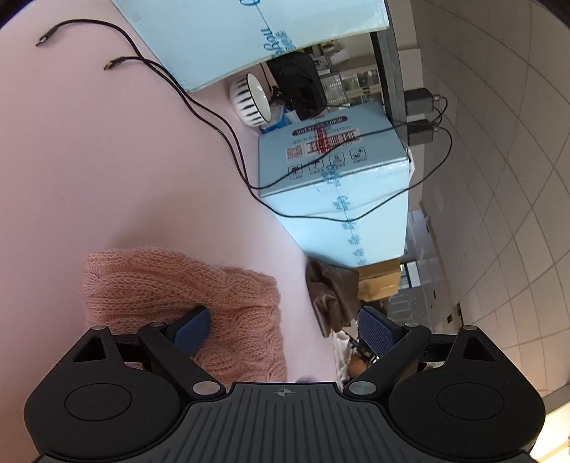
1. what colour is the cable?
black
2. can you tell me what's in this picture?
a crumpled pinkish cloth lies on a pinkish surface near a black cable and light blue boxes, with black gripper fingers in the foreground.
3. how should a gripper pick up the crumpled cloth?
pinch a raised fold and lift gently
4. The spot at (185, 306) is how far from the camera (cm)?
13.5
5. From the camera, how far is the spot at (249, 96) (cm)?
40.7
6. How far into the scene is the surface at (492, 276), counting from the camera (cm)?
279.4
